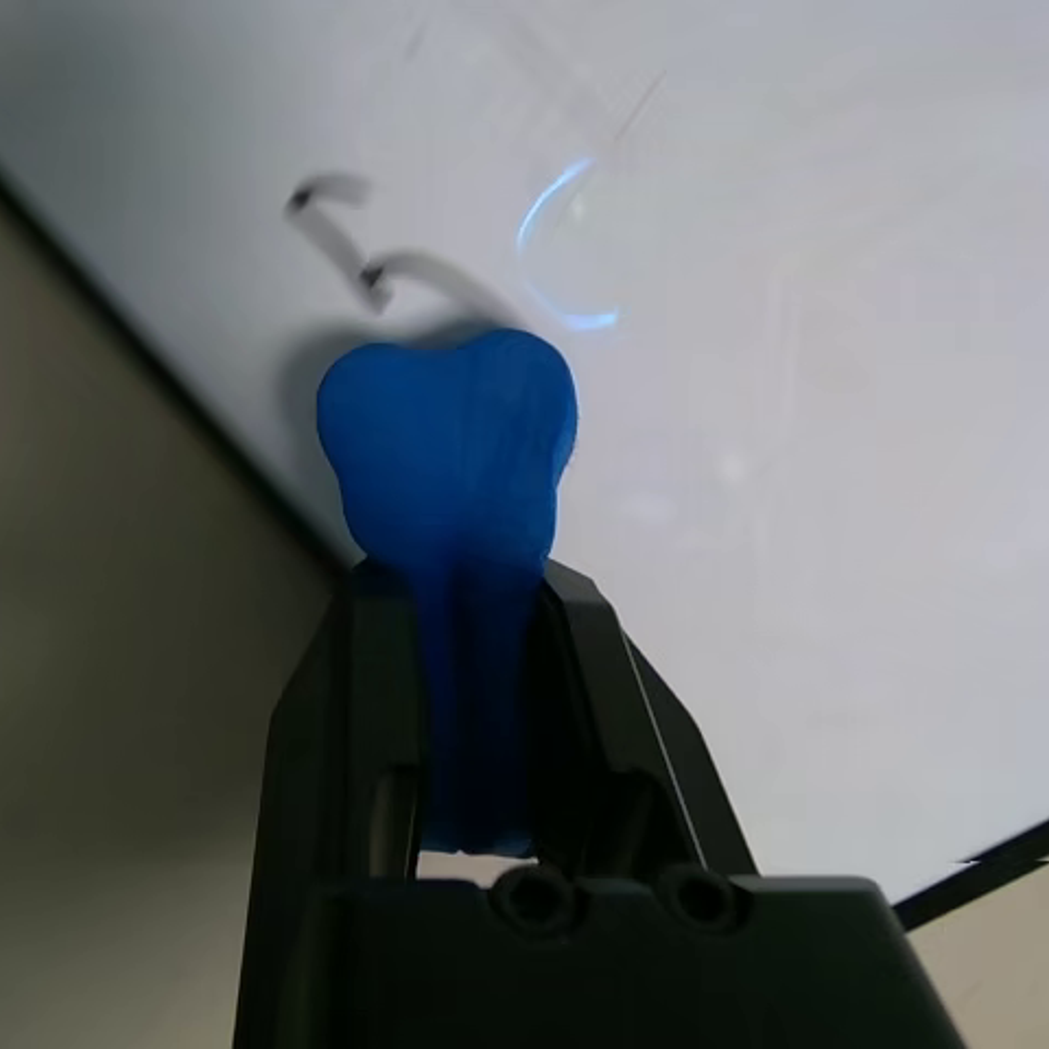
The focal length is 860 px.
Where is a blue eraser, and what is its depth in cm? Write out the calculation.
Location: (449, 442)
Edges: (446, 348), (446, 851)
Apparent size = 851 - 348 = 503 px
Physical size ≈ 7.0 cm
Distance = focal length × physical size / apparent size = 860 × 7.0 / 503 = 12.0 cm
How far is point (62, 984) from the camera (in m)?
0.166
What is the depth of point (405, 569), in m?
0.118
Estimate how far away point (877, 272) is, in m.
0.129
